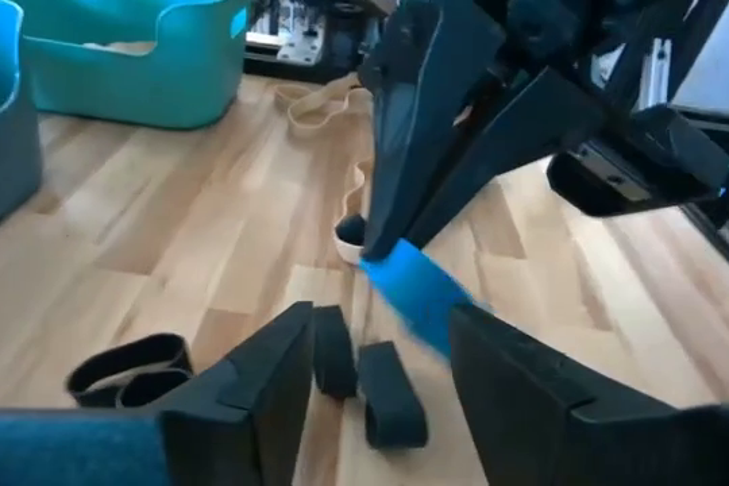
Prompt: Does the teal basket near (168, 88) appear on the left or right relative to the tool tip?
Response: left

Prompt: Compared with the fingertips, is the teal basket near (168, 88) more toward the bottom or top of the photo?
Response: top

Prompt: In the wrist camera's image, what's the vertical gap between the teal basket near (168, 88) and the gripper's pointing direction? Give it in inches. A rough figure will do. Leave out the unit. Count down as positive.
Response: -2

